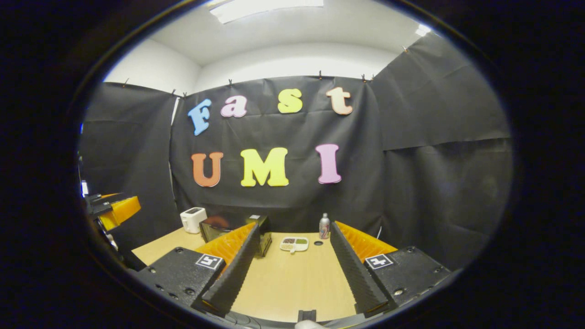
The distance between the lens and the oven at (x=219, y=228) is 0.612 m.
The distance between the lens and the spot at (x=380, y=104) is 1.007 m.
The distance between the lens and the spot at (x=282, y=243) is 0.739 m.
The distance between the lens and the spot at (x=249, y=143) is 1.099 m.
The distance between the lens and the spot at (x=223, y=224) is 0.661 m.
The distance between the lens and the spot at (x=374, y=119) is 1.067 m.
